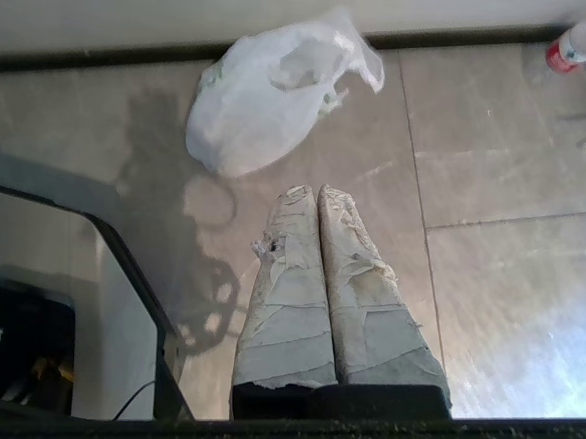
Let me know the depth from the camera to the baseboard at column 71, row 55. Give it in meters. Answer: 0.704 m
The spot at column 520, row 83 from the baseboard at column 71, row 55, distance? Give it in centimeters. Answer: 88.7 cm
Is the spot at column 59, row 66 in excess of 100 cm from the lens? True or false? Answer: False
